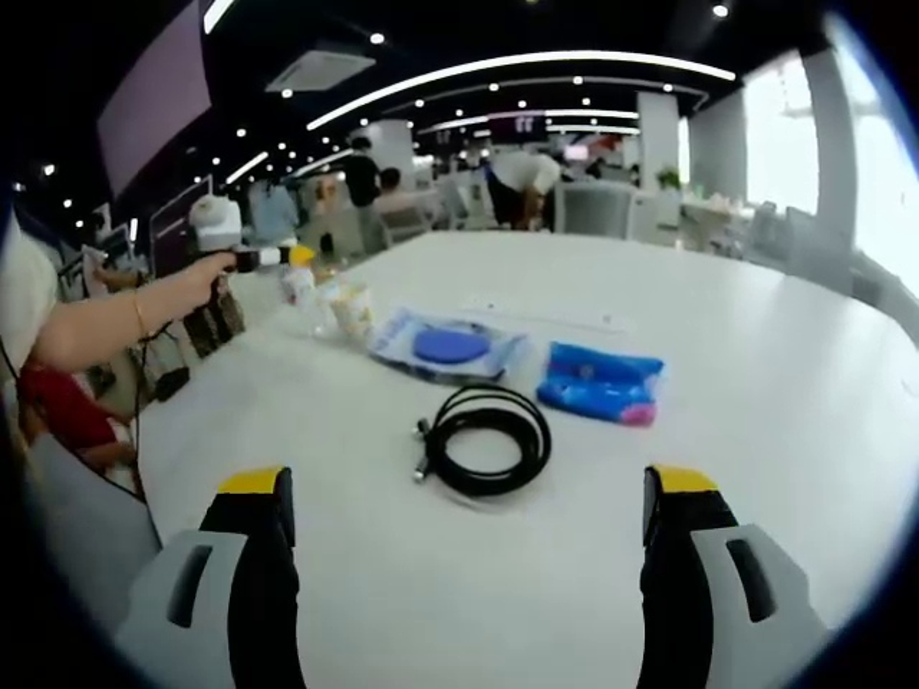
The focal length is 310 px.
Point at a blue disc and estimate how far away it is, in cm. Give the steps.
Position in the image: (435, 345)
Edges: (413, 343), (488, 351)
Size in pixels = √((488 - 413)² + (351 - 343)²) = 75 px
Physical size ≈ 10.3 cm
Distance from the camera = focal length · physical size / size in pixels = 310 · 10.3 / 75 = 42.6 cm
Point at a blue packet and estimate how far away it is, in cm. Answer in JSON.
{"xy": [592, 383], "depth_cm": 29.9}
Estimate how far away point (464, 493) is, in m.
0.23
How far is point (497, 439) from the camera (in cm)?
27.3
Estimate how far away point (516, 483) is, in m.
0.21
